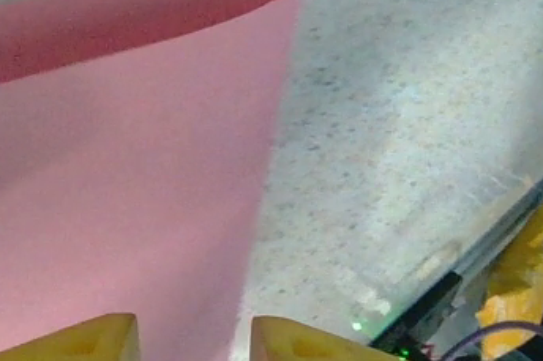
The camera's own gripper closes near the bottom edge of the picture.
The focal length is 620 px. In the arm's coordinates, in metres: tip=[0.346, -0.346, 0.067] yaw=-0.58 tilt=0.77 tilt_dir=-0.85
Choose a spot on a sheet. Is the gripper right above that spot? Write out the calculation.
Sheet: pixel (74, 156)
Where the gripper would land: (10, 170)
Gap right in the image ≈ 0.015 m
Gap up in the image ≈ -0.005 m (measured parallel to the ground, though from here the point appears above the landing spot)
Image right, in the arm's axes = (cos(yaw), sin(yaw)) = (cos(-0.58), sin(-0.58)) = (0.836, -0.548)
Image up, in the arm's axes = (-sin(yaw), cos(yaw)) = (0.548, 0.836)
Move = gap right · image right + gap up · image up = 0.015 · (0.836, -0.548) + (-0.005) · (0.548, 0.836) = (0.010, -0.012) m
Target = tip + move = (0.346, -0.346) + (0.010, -0.012) = (0.356, -0.358) m
Length of the move = √(0.010² + (-0.012)²) = 0.016 m
Lined up (within 0.02 m)? 0.016 < 0.02, so yes
